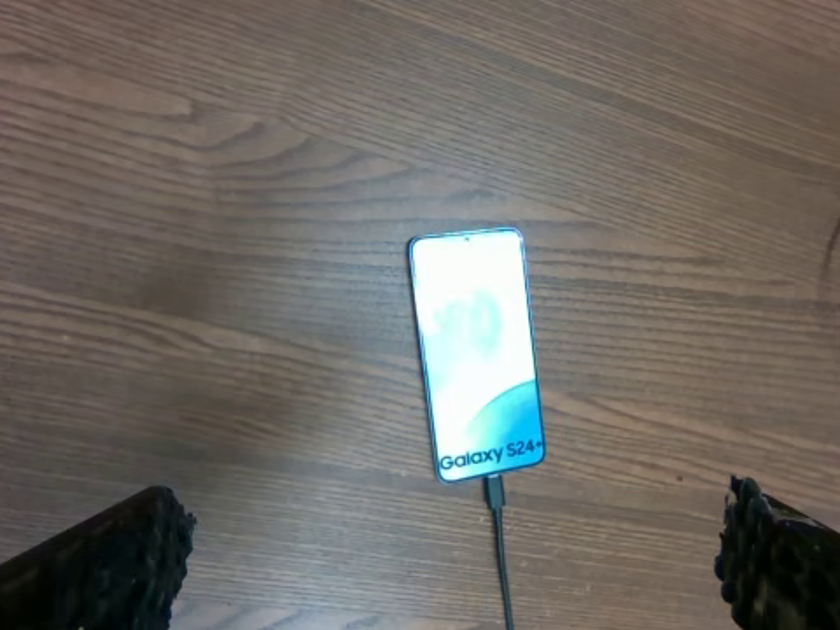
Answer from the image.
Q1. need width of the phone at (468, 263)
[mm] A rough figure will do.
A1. The true width of the phone at (468, 263) is 75mm.

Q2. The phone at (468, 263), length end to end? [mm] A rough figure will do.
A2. Lengthwise, the phone at (468, 263) comes in at around 155mm.

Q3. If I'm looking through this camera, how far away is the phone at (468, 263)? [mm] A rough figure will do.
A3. The distance between the camera and the phone at (468, 263) comes out to 360mm.

